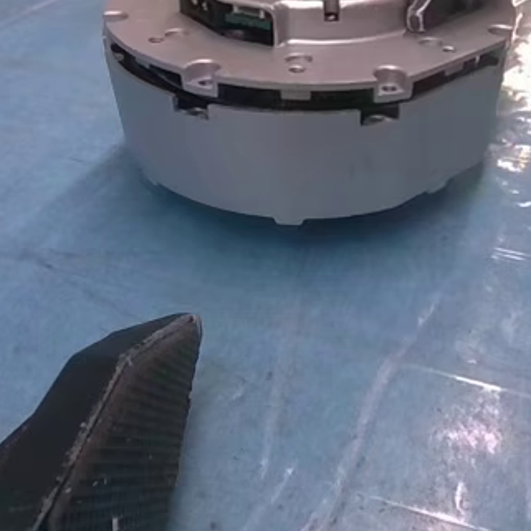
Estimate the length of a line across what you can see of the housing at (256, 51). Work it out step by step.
Real size ≈ 8.6 cm
Opposite edges: (105, 51), (513, 51)
Size in the image = 513 - 105 = 408 px
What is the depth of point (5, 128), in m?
0.182
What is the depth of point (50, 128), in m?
0.182
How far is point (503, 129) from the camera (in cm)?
18.8
